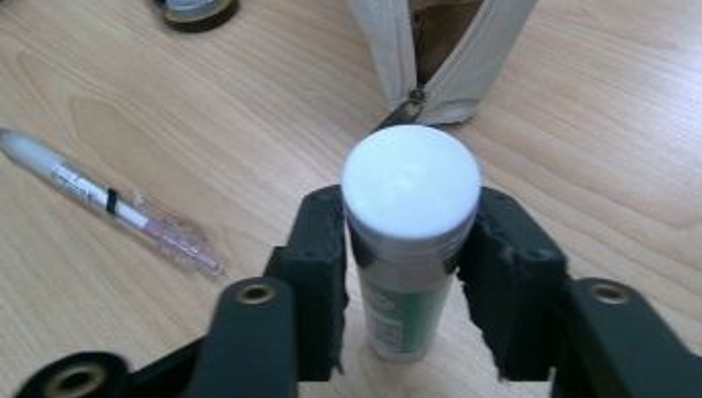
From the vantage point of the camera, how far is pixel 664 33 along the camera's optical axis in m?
0.232

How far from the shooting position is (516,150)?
19.9 centimetres

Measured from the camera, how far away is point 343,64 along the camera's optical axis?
23.9cm

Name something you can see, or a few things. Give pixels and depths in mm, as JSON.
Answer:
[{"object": "glue stick", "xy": [407, 247], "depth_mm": 77}]

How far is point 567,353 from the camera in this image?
69mm

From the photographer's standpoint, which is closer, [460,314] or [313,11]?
[460,314]

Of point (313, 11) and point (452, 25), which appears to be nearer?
point (452, 25)

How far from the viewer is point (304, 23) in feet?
0.852

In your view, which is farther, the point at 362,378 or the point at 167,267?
the point at 167,267

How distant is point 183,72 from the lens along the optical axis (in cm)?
24.6

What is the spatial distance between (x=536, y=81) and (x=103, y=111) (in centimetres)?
22.3

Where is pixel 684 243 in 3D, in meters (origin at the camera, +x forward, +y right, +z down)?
(0.169, 0.131, 0.017)

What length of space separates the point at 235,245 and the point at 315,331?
0.382 feet

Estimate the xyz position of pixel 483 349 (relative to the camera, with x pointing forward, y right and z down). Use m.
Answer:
(0.155, 0.047, 0.053)

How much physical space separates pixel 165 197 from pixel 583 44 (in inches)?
8.88

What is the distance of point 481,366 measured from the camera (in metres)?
0.152

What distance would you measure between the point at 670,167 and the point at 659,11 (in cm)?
11.3

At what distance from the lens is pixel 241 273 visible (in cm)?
17.9
